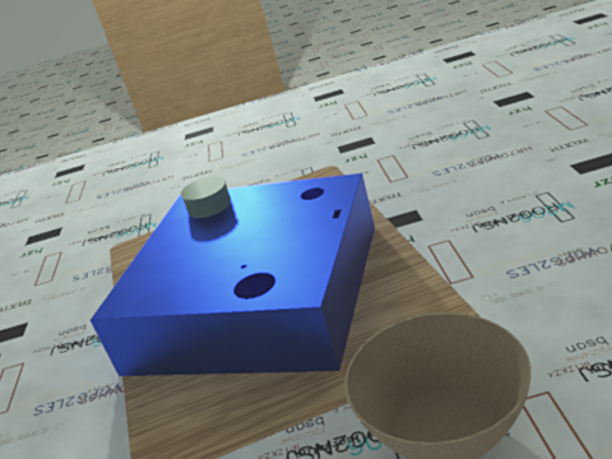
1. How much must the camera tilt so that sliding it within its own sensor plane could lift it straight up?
30°
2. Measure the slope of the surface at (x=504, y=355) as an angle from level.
68°
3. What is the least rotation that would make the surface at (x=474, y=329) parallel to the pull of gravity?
17°
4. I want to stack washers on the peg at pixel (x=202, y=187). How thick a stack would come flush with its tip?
0.019 metres
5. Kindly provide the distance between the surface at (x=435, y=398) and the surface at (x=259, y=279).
0.161 metres
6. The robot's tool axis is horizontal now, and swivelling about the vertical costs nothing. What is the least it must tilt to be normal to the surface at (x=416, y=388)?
35°
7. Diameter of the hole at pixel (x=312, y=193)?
0.022 metres
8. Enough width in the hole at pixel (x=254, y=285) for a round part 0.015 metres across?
yes
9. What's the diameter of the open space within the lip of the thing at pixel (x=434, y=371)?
0.103 metres
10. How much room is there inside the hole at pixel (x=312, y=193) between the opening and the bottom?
0.008 metres
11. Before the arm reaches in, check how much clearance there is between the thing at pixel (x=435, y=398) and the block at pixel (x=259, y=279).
0.044 metres
